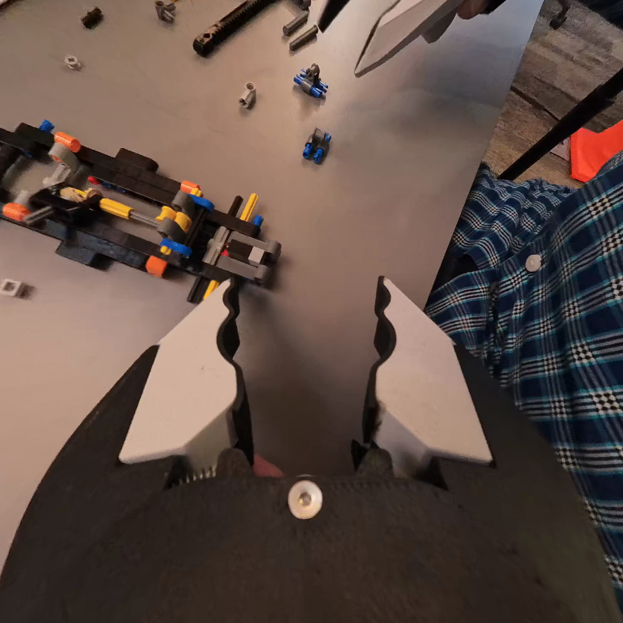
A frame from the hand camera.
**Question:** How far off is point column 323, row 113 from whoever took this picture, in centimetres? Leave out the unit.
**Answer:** 21

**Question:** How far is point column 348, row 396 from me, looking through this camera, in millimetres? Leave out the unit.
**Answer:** 155

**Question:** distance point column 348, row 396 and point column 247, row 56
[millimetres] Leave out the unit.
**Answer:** 258

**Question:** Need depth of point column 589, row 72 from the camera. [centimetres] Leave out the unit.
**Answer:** 147

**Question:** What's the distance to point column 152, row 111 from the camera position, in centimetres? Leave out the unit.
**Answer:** 18

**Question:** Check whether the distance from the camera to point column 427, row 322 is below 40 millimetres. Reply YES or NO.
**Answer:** NO

